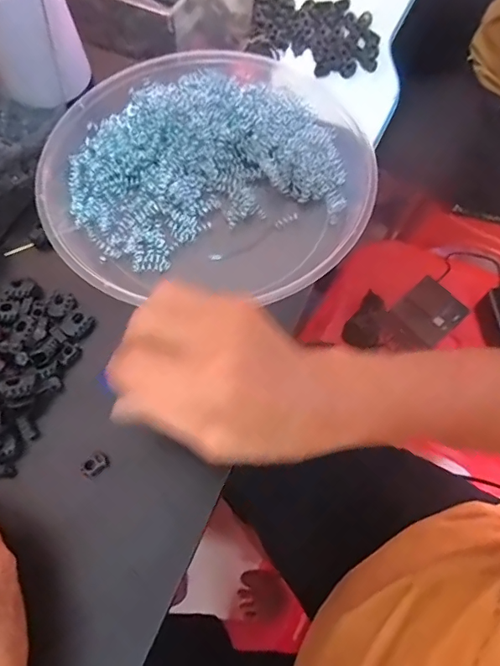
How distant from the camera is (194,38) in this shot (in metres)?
0.535

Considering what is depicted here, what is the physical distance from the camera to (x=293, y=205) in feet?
1.196

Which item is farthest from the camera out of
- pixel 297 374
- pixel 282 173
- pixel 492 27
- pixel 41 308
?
pixel 492 27

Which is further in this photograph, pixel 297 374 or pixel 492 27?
pixel 492 27

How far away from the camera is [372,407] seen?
26.2cm

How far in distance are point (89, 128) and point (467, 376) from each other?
0.328 m

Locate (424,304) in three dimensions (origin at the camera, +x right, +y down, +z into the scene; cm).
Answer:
(21.6, -3.6, 59.2)

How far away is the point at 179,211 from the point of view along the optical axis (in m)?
0.358

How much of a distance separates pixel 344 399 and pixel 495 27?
621mm

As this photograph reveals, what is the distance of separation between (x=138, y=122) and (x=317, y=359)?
9.80 inches

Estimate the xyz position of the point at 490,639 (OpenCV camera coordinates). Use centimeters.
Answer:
(12.0, 15.4, 23.9)

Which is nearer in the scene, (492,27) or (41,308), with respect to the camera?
(41,308)

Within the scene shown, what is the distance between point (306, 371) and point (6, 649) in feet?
0.616

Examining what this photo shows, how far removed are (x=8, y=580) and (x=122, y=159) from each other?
0.954 feet

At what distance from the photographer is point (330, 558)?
0.488m

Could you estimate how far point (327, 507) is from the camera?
0.511 meters

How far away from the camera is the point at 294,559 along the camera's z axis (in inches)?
19.05

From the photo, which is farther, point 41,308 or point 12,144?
point 12,144

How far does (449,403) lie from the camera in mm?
288

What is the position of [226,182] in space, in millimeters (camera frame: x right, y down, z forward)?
(-18, -116, 369)

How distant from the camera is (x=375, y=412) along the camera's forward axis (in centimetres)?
26.1

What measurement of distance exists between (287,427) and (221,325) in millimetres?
56

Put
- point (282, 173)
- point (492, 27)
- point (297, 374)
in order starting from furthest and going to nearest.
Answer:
point (492, 27), point (282, 173), point (297, 374)
